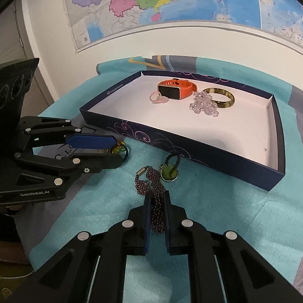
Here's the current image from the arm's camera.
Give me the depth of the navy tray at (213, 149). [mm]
~116 mm
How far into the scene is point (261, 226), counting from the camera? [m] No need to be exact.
~0.09 m
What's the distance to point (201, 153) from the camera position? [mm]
~130 mm
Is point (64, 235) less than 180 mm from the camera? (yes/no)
Yes
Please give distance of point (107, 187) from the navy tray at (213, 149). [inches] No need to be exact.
~4 in
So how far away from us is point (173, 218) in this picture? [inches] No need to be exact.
~3 in
